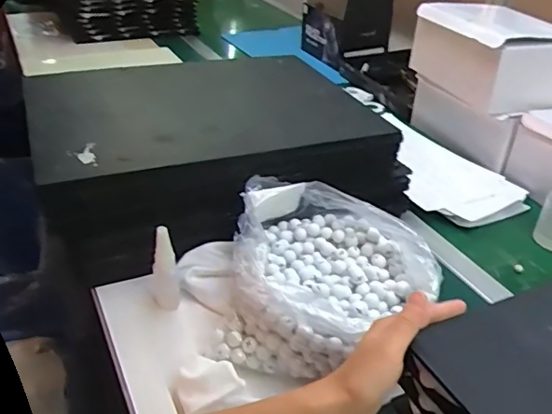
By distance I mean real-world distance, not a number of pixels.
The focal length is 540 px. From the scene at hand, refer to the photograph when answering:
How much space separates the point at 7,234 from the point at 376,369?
47.84 inches

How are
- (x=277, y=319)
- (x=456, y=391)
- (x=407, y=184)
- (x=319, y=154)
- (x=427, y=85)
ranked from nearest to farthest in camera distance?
1. (x=456, y=391)
2. (x=277, y=319)
3. (x=319, y=154)
4. (x=407, y=184)
5. (x=427, y=85)

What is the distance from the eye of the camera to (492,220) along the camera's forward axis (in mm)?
842

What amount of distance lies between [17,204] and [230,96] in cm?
69.0

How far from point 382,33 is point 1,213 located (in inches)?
42.26

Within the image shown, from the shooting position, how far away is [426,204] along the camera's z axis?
83.7 cm

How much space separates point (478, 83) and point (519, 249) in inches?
13.31

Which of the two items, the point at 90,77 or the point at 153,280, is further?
the point at 90,77

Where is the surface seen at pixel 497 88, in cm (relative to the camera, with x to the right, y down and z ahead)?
(37.5, -20.1, 91.2)

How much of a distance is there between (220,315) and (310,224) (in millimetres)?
163

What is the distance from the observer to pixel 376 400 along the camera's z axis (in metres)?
0.395

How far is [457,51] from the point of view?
3.295ft

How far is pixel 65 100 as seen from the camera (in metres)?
0.762

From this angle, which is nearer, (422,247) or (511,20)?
(422,247)

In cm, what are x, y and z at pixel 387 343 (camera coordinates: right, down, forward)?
(8.4, 10.3, 40.5)

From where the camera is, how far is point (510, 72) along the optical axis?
888mm

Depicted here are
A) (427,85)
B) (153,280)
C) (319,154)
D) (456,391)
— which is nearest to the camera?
(456,391)

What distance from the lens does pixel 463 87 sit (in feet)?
3.380

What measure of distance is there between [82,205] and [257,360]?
26.5cm

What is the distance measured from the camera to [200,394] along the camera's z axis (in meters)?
0.507

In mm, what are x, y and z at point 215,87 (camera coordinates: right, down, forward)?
(-108, -215, 968)

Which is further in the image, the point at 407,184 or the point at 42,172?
the point at 407,184

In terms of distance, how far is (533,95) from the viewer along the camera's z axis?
3.101 ft
